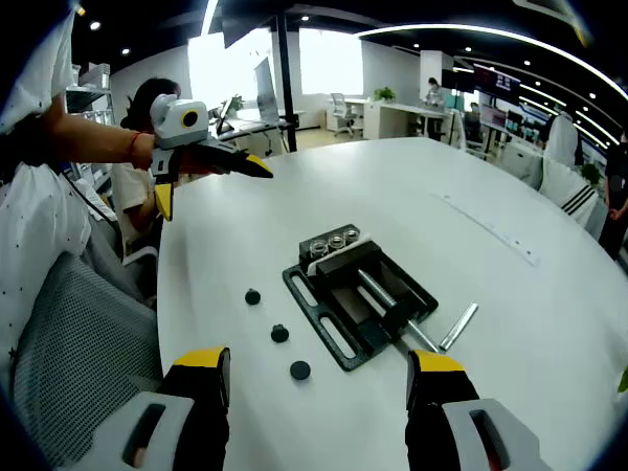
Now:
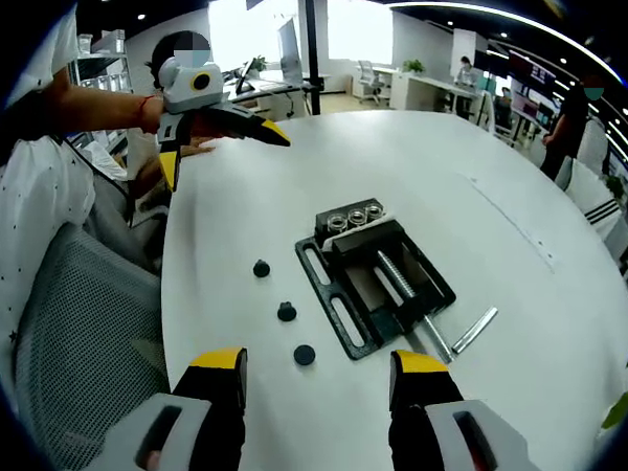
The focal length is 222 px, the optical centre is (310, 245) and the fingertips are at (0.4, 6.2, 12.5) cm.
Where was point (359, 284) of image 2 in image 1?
[345, 302]
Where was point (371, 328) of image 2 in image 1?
[360, 339]
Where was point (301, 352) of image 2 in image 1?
[296, 368]
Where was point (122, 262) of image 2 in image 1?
[119, 294]
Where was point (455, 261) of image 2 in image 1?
[434, 271]
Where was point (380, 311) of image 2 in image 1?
[366, 323]
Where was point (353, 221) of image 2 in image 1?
[333, 245]
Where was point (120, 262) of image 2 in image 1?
[117, 294]
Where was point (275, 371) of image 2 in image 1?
[274, 388]
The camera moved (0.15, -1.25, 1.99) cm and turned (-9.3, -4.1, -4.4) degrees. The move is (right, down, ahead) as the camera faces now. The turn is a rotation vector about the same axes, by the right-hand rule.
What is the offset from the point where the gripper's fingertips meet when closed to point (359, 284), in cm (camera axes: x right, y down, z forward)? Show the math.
Match in image 1: (345, 302)
Lens distortion: too large to triangulate
Depth by eye ≈ 20.8 cm
Right of the camera ≈ 4.8 cm
Down from the camera ≈ 3.8 cm
Offset = (right, down, depth) - fingertips = (4.8, 3.8, 20.8) - (0.4, 6.2, 12.5) = (4.4, -2.4, 8.3) cm
Between the fingers? no
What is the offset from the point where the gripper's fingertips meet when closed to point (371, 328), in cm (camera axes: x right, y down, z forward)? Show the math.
Match in image 1: (360, 339)
Lens distortion: too large to triangulate
Depth by eye ≈ 18.8 cm
Right of the camera ≈ 5.6 cm
Down from the camera ≈ 7.6 cm
Offset = (right, down, depth) - fingertips = (5.6, 7.6, 18.8) - (0.4, 6.2, 12.5) = (5.2, 1.4, 6.3) cm
Between the fingers? no
